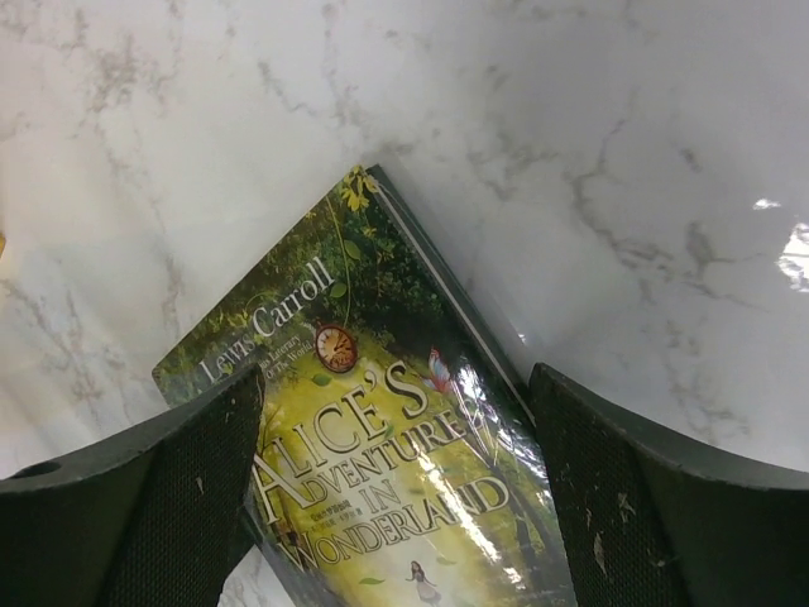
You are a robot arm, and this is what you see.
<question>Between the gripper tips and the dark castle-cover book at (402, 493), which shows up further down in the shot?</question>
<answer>The dark castle-cover book at (402, 493)</answer>
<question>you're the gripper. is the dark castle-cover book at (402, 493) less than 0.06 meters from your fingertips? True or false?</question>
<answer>True</answer>
